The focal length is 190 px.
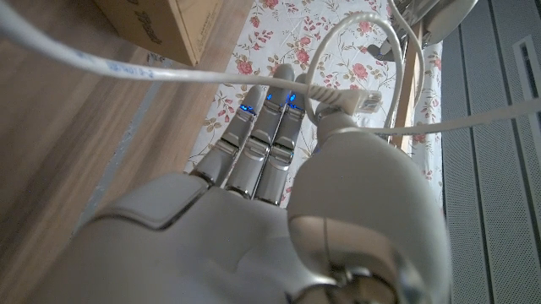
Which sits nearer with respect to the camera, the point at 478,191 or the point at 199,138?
the point at 199,138

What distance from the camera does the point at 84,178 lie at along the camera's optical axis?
0.565 ft

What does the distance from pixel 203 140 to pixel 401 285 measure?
0.51 meters

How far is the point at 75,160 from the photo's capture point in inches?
6.22

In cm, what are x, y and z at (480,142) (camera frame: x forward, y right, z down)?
(120.7, 136.8, -8.8)

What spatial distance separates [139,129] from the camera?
23.6 centimetres

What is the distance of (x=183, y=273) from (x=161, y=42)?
0.17 metres

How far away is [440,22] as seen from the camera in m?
0.29

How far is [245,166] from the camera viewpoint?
10.3cm

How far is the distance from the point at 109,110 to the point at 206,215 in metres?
0.18

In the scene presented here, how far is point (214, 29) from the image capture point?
381 mm

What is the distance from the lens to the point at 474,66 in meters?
1.41

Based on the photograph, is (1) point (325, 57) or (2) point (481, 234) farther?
(2) point (481, 234)

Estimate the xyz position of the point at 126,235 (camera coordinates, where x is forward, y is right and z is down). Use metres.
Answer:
(0.051, -0.039, 0.020)

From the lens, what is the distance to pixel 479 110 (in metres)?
1.28

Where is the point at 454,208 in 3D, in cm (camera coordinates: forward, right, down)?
(115.4, 114.7, 29.1)

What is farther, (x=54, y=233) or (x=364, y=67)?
(x=364, y=67)

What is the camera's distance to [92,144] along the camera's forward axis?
17.0cm

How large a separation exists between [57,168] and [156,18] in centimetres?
12.9

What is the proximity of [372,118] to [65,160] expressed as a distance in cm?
74.5

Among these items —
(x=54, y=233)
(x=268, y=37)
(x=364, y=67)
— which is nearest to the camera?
(x=54, y=233)

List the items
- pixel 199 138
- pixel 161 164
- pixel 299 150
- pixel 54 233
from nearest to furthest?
pixel 54 233, pixel 161 164, pixel 199 138, pixel 299 150
